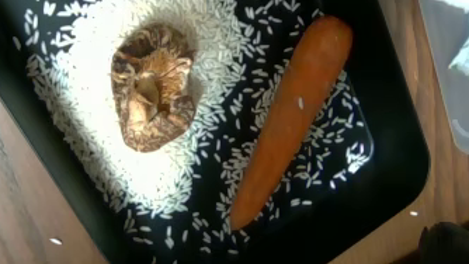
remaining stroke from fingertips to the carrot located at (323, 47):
16 centimeters
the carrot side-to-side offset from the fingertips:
right: 6 centimeters
